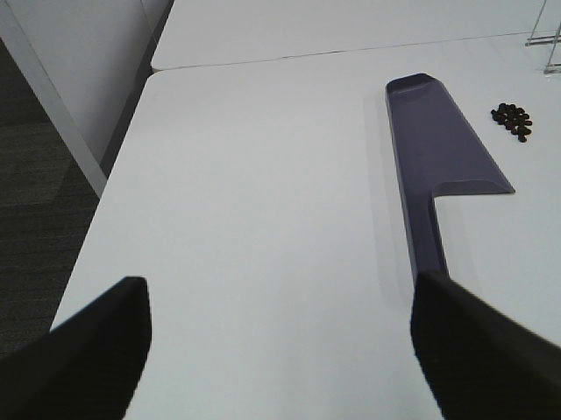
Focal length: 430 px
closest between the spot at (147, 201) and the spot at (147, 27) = the spot at (147, 201)
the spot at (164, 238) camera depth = 46.2 centimetres
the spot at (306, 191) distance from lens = 48.6 centimetres
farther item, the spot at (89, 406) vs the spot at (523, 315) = the spot at (523, 315)
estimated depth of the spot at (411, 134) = 52.6 centimetres
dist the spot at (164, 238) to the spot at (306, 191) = 16.3 centimetres
